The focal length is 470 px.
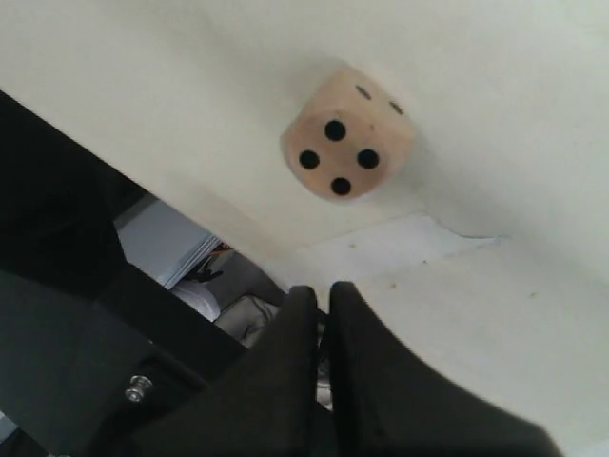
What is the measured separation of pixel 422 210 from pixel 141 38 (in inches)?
4.37

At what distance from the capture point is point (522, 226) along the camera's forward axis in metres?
0.159

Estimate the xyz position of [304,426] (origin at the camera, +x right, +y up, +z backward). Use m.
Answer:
(0.000, -0.028, -0.060)

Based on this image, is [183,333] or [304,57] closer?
[304,57]

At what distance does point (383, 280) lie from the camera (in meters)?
0.183

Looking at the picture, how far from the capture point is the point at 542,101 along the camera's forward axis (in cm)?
13.9

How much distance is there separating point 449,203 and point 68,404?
0.164 metres

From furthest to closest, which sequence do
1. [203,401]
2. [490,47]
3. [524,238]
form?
[524,238] > [490,47] > [203,401]

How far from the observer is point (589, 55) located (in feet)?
0.429

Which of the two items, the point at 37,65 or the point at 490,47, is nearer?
the point at 490,47

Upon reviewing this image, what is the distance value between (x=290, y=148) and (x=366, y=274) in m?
0.072

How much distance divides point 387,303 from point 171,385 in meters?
0.087

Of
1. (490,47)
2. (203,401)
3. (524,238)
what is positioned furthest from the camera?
(524,238)

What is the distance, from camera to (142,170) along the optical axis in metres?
0.181

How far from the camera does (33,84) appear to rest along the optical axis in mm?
173

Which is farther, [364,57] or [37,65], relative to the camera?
[37,65]

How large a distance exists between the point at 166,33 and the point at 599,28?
0.416 feet

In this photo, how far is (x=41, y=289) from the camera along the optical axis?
187mm

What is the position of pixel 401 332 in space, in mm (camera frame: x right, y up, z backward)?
(40, -51, -196)

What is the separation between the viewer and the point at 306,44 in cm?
14.5

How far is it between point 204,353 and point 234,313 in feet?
3.534

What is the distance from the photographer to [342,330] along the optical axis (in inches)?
3.58

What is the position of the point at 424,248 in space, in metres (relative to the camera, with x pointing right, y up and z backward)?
(0.044, -0.014, -0.172)
